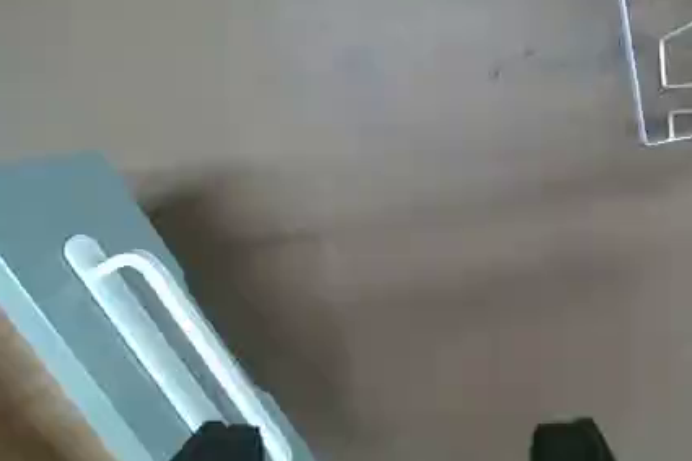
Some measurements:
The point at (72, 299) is 11 in above the table.
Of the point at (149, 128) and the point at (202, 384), the point at (149, 128) is lower.
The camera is 23 in above the table.
